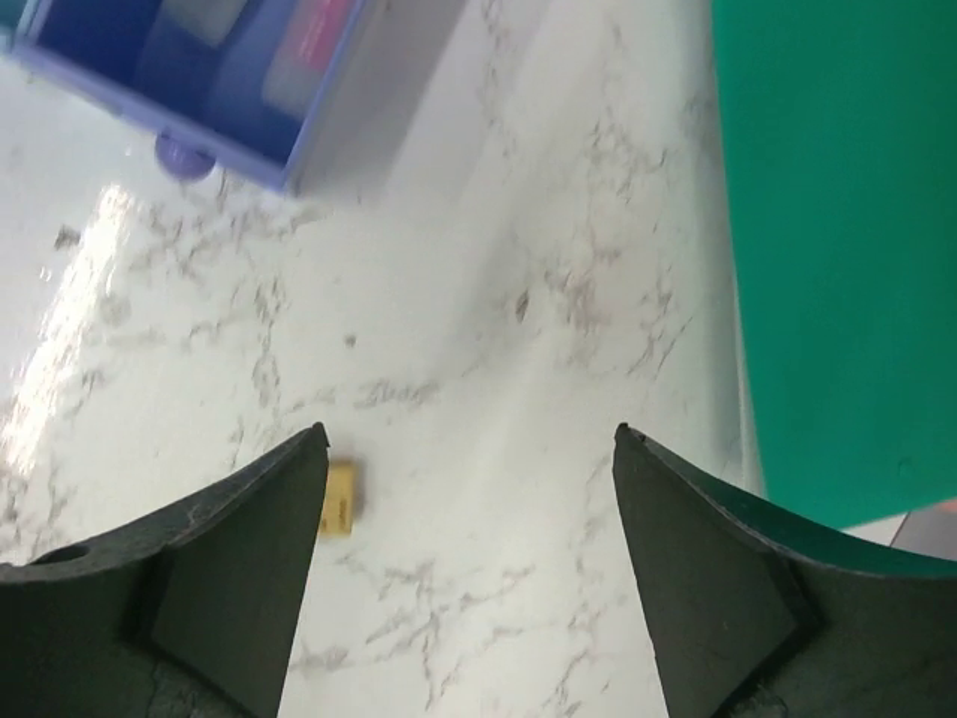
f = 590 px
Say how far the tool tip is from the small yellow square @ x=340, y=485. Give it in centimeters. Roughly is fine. 13
